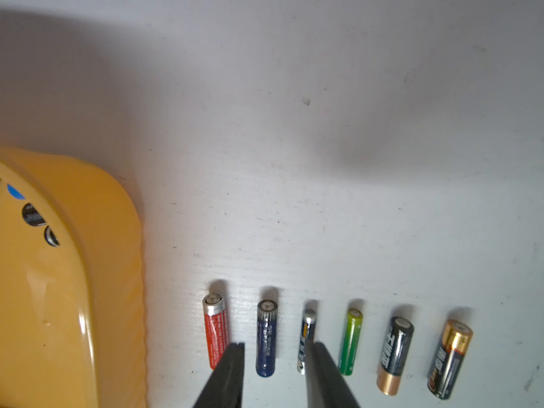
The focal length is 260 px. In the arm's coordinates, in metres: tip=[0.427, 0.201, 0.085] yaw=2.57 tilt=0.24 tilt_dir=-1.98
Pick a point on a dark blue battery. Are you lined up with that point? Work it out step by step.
Dark blue battery: at (267, 305)
Going straight down, the gripper lands at: (276, 267)
Gap right in the picture: about -0.006 m
Gap up in the picture: about -0.022 m
Picture right, in the arm's axes = (cos(yaw), sin(yaw)) = (cos(2.57), sin(2.57)) = (-0.841, 0.541)
Picture up, in the arm's axes = (-sin(yaw), cos(yaw)) = (-0.541, -0.841)
Move = gap right * picture right + gap up * picture up = -0.006 * (-0.841, 0.541) + (-0.022) * (-0.541, -0.841) = (0.017, 0.015) m
Target = tip + move = (0.427, 0.201) + (0.017, 0.015) = (0.444, 0.216) m
Distance to move = sqrt(0.017^2 + 0.015^2) = 0.023 m
Lined up (within 0.02 m)? 0.023 >= 0.02, so no
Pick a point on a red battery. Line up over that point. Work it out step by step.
Red battery: at (214, 305)
Going straight down, the gripper lands at: (276, 267)
Gap right in the picture: about -0.039 m
Gap up in the picture: about -0.019 m
Picture right, in the arm's axes = (cos(yaw), sin(yaw)) = (cos(2.57), sin(2.57)) = (-0.841, 0.541)
Picture up, in the arm's axes = (-sin(yaw), cos(yaw)) = (-0.541, -0.841)
Move = gap right * picture right + gap up * picture up = -0.039 * (-0.841, 0.541) + (-0.019) * (-0.541, -0.841) = (0.043, -0.005) m
Target = tip + move = (0.427, 0.201) + (0.043, -0.005) = (0.470, 0.196) m
Distance to move = sqrt(0.043^2 + (-0.005)^2) = 0.043 m
Already lined up (within 0.02 m)? 0.043 >= 0.02, so no
